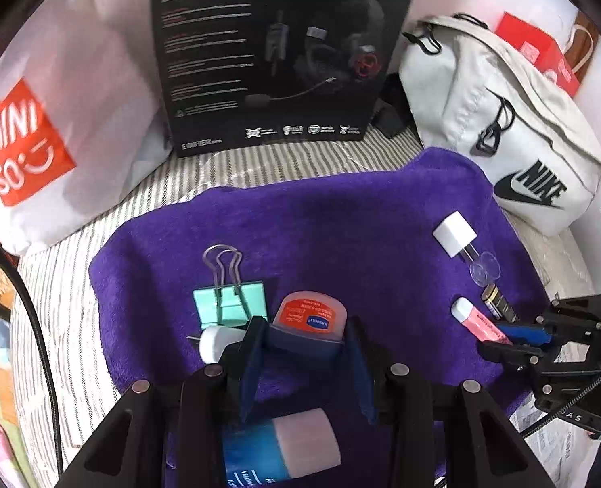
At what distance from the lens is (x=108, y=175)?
15.3cm

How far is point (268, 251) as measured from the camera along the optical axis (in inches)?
6.82

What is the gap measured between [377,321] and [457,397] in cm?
9.7

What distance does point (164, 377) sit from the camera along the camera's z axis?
110mm

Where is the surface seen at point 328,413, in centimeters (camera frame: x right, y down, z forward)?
(1.6, 10.0, 12.1)

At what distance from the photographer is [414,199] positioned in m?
0.202

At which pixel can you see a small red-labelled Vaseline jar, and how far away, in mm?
(311,317), 107 mm

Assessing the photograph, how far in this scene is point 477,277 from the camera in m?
0.181

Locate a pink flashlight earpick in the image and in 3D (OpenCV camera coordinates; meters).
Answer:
(477, 321), at (0.136, 0.057, 0.148)

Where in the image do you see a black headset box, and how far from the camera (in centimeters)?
(277,61), 16.6 centimeters

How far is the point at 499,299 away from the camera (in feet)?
0.533

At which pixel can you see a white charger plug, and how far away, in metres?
[455, 234], 0.176 metres

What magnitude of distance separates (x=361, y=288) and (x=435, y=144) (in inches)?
8.13

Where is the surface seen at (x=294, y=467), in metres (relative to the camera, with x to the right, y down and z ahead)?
(-0.003, 0.101, 0.079)

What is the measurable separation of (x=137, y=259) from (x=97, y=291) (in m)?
0.037

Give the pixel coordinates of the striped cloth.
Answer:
[67, 286]

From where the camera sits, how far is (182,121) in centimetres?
18.9

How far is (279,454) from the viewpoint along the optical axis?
81 mm

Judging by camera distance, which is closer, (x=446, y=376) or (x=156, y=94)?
(x=446, y=376)

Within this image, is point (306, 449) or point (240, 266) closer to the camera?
point (306, 449)

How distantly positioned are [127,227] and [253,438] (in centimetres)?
14.6

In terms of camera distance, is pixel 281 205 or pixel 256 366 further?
pixel 281 205

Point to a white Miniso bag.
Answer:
[35,149]
